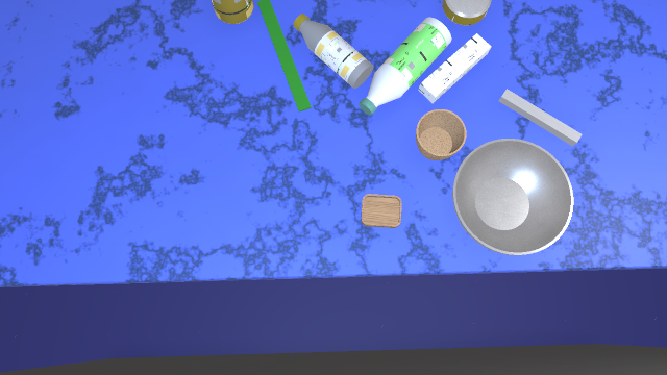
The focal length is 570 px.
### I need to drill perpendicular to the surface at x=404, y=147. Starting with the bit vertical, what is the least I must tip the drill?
~0 degrees.

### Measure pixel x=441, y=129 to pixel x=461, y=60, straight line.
~128 mm.

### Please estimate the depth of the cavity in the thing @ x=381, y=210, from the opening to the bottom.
~8 mm.

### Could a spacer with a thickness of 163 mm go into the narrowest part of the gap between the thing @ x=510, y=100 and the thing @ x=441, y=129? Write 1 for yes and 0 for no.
0

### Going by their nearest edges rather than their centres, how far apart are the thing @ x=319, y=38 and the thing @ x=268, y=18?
~27 mm.

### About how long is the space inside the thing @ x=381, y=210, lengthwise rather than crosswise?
~61 mm.

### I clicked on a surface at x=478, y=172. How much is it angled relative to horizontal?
~39 degrees.

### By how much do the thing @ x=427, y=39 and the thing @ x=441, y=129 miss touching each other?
~59 mm.

